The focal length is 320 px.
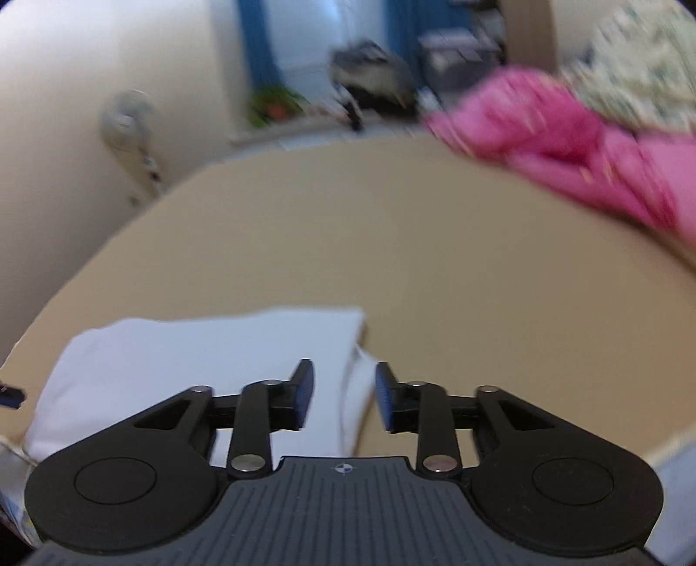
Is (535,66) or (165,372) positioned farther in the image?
(535,66)

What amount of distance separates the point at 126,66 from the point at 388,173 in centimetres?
251.0

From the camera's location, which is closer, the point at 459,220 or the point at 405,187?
the point at 459,220

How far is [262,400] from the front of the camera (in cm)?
8.7

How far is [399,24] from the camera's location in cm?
204.9

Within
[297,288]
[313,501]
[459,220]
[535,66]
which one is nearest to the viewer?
[313,501]

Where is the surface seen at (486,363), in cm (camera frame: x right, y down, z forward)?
(15.0, 7.7, 33.0)

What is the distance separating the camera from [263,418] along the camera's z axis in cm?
7.7

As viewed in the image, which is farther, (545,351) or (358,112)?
(358,112)

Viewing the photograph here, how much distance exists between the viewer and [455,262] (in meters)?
0.50

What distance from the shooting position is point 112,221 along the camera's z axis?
1929 mm

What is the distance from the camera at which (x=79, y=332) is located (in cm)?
46.7

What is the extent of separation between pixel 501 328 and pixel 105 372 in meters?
0.55

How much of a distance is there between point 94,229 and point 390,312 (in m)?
2.33

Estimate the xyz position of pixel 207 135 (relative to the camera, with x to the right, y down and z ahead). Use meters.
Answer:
(-1.071, -1.183, 2.106)

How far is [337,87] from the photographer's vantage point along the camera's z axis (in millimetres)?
2062

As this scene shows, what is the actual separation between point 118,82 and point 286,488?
9.904 feet

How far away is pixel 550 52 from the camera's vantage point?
1.42 m

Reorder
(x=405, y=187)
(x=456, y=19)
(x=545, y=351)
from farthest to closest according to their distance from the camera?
(x=456, y=19), (x=405, y=187), (x=545, y=351)

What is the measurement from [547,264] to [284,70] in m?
2.95

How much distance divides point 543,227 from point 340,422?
1.784 feet

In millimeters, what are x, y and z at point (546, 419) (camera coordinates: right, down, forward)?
(51, 33, 70)

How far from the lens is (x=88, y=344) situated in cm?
42.2
